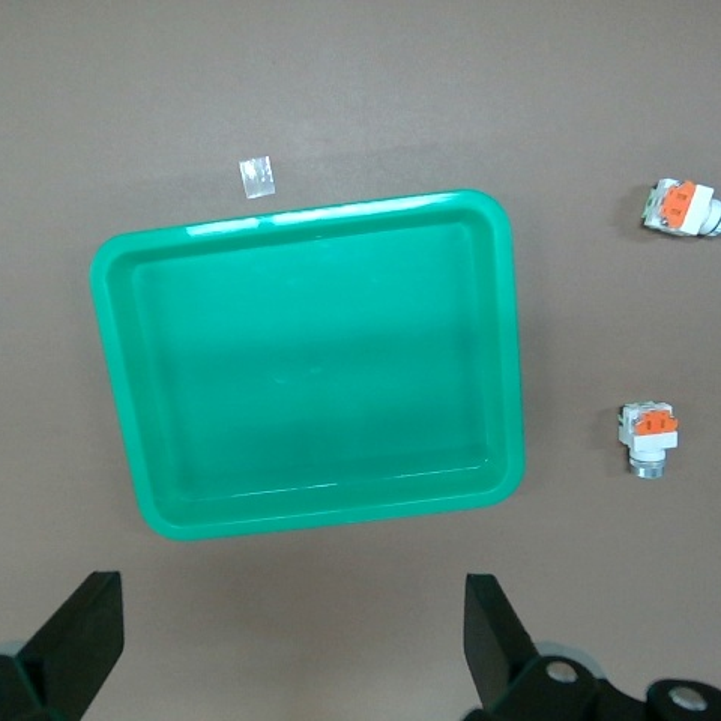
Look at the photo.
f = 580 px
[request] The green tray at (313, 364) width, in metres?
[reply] Close to 0.335 m.
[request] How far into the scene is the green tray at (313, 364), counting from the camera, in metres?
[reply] Approximately 0.508 m.
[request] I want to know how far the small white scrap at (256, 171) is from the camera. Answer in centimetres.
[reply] The small white scrap at (256, 171) sits about 47.2 cm away.
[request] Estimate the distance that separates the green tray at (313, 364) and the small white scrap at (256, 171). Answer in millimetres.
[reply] Roughly 166 mm.
